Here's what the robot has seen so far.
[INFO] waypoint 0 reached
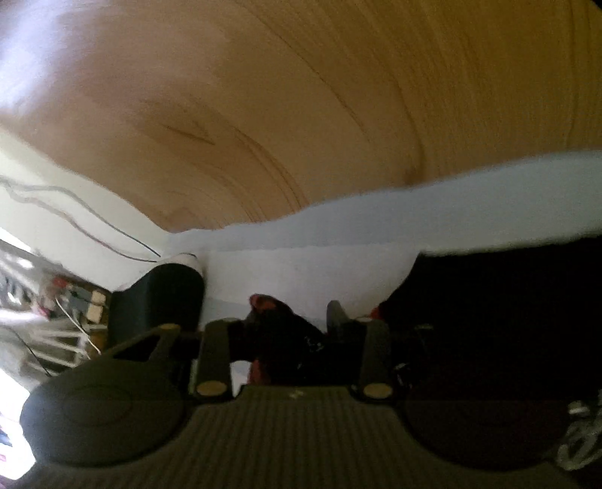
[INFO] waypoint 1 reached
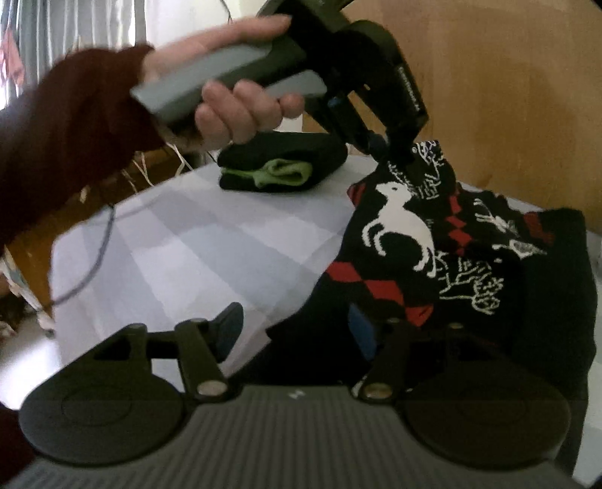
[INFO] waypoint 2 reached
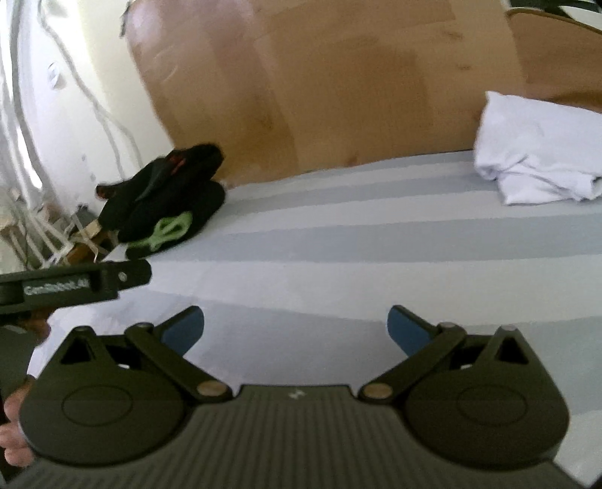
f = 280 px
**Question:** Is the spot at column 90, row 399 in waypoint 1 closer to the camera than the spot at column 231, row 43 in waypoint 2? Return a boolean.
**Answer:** true

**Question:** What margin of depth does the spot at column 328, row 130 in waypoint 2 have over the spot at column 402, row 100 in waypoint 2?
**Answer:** ~2.8 inches

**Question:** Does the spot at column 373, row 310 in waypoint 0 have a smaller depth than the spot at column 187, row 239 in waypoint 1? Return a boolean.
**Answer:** true

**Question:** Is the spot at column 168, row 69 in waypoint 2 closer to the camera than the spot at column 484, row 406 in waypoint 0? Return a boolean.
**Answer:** false

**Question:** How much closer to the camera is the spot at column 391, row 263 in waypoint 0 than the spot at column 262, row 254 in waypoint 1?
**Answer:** 2.0 inches

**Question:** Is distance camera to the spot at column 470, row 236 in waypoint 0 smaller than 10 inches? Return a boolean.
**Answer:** true

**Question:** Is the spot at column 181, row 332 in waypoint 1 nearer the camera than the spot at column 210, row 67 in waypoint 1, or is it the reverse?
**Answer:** the spot at column 181, row 332 in waypoint 1

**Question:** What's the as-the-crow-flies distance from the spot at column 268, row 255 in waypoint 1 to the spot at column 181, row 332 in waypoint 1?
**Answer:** ~5.7 inches

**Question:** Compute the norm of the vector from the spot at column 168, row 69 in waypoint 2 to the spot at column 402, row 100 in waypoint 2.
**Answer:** ~18.4 inches

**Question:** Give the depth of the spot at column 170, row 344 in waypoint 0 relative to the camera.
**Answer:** ~2.9 inches

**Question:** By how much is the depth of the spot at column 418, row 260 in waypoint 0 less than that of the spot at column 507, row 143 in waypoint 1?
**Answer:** 4.5 inches

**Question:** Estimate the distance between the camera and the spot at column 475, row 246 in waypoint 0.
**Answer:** ~5.5 inches

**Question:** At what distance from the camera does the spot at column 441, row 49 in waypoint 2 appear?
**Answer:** ~10.7 inches

